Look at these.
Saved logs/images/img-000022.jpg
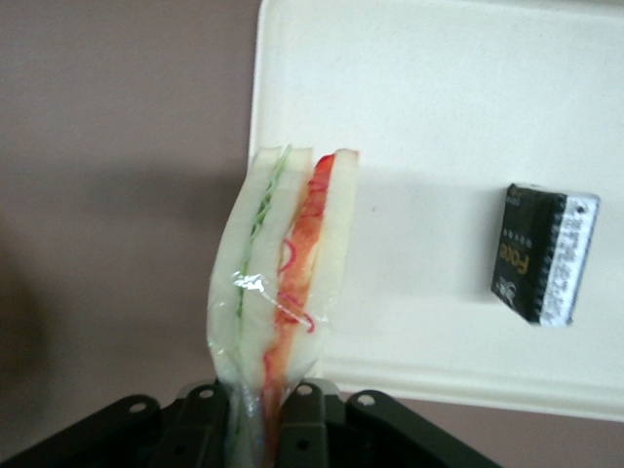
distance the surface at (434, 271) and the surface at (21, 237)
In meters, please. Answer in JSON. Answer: {"value_m": 0.295}
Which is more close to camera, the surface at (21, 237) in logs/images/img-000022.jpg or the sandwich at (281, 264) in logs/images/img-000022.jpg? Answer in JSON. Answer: {"value": "sandwich at (281, 264) in logs/images/img-000022.jpg"}
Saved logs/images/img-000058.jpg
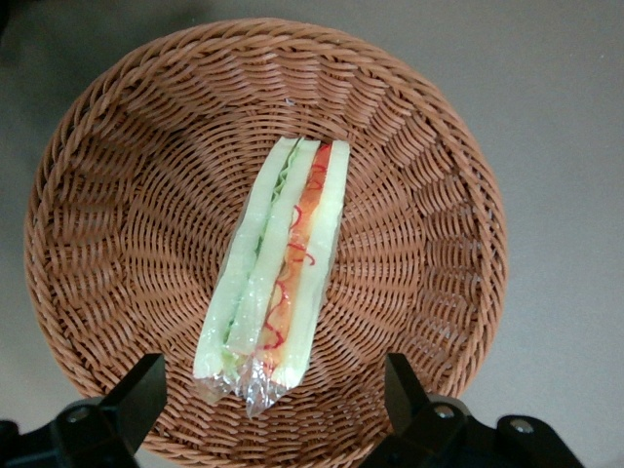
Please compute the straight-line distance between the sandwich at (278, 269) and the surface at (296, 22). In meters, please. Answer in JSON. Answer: {"value_m": 0.132}
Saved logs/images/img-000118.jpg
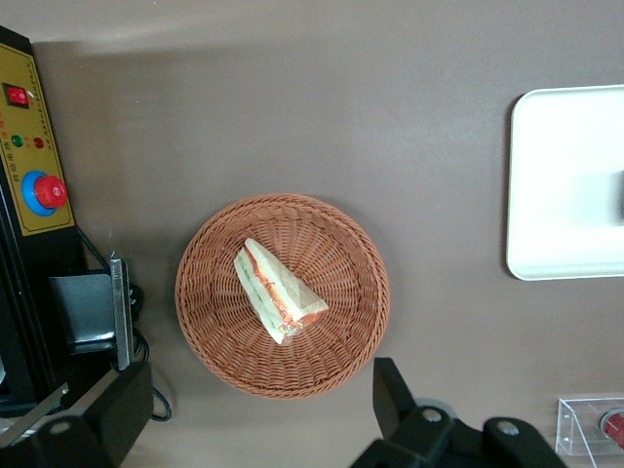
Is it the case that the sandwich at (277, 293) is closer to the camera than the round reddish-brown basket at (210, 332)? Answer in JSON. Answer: {"value": true}
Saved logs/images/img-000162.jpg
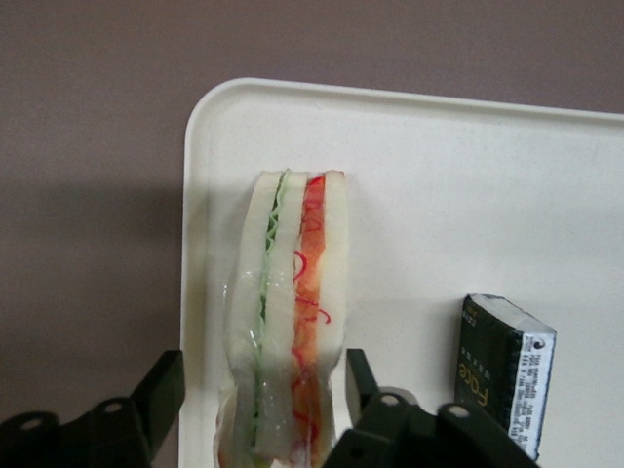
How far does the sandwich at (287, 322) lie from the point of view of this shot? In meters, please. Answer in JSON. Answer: {"value_m": 0.149}
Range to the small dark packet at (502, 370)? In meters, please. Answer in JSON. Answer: {"value_m": 0.185}
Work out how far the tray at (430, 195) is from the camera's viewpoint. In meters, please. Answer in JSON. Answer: {"value_m": 0.224}
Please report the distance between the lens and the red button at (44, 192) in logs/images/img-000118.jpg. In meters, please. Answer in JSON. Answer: {"value_m": 0.481}
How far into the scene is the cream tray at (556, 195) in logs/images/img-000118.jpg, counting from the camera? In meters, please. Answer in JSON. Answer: {"value_m": 0.536}
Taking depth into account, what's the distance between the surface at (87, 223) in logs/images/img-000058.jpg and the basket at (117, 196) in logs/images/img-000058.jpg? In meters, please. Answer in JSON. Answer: {"value_m": 0.026}
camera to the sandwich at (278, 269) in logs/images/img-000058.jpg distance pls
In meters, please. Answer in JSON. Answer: {"value_m": 0.182}
